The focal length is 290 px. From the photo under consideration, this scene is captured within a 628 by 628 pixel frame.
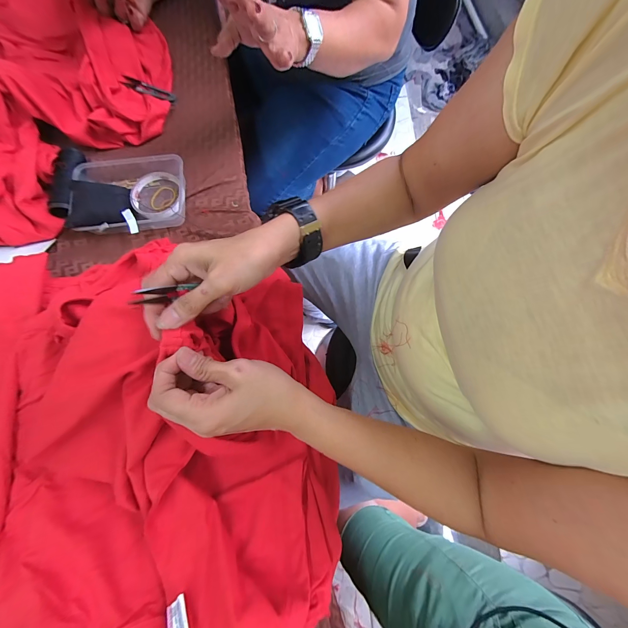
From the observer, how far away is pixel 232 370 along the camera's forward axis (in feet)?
0.783

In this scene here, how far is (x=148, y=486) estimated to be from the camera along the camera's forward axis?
0.290m

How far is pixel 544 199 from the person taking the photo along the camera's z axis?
19.5 centimetres

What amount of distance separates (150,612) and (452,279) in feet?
1.461

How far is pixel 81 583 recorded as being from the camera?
28.0 cm

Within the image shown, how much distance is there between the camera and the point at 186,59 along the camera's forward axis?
551 millimetres

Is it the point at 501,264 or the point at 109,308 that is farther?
the point at 109,308

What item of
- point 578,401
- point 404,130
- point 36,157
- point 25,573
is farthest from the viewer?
point 404,130

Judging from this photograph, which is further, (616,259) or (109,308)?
(109,308)

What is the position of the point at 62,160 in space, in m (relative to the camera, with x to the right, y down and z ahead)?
(-0.405, -0.247, 0.460)

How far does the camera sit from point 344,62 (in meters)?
0.439

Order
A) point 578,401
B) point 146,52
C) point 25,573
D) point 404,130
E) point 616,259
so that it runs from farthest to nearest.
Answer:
point 404,130 → point 146,52 → point 25,573 → point 578,401 → point 616,259

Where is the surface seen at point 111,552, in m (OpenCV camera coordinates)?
(-0.213, 0.251, 0.301)

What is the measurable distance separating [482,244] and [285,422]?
22.6 centimetres

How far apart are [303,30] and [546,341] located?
0.454 meters

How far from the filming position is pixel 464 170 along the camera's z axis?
0.281 m

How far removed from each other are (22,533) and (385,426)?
39.2 cm

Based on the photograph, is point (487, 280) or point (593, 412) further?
point (487, 280)

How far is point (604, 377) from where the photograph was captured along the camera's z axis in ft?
0.576

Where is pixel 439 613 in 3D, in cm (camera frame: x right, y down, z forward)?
(20.1, 47.9, 45.7)

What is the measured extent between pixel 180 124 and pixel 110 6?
8.91 inches

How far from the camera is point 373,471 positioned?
0.884ft

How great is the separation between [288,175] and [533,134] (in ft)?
1.765
